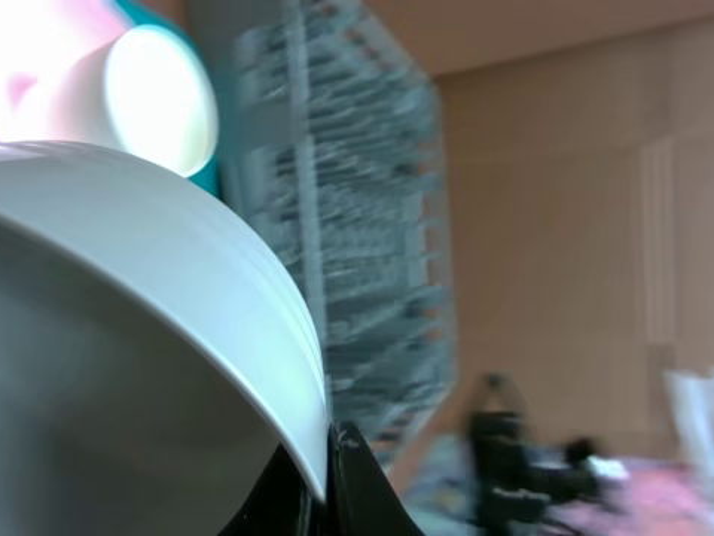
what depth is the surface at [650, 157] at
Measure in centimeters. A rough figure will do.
96 centimeters.
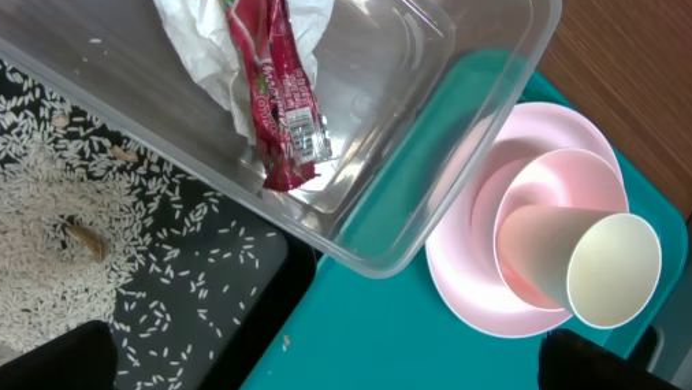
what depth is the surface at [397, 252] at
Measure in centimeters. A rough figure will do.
23 centimeters.
